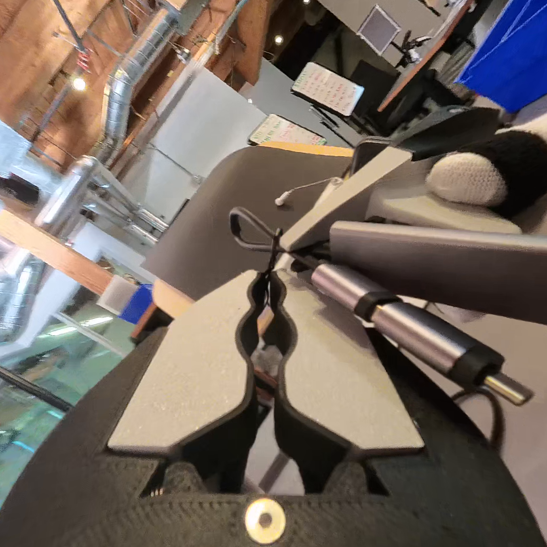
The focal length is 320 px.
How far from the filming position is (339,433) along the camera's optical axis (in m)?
0.06

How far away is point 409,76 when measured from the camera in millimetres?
2211

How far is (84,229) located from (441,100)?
12.436 feet

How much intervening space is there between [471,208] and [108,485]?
136 mm

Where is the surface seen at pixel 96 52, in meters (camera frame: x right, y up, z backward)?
(-1.919, 2.358, -3.618)

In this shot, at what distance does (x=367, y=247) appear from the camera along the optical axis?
9.6cm

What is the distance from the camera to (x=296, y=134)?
1646mm

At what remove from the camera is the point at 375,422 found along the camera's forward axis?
0.07 meters

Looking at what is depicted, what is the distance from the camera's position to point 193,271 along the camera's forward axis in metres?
0.49

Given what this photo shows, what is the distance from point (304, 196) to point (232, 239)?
0.12 meters

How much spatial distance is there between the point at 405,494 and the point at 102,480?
0.05m

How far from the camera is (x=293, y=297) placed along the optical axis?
0.11m

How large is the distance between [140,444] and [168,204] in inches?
192.71

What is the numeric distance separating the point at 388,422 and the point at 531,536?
0.087 feet

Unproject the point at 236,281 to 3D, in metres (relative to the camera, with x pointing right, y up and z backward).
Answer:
(-0.014, -0.003, -0.115)

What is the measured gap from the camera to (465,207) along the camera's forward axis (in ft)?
0.40

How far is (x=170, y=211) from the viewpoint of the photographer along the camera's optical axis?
15.145ft

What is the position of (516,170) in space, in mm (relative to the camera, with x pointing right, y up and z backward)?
(82, 34, -113)
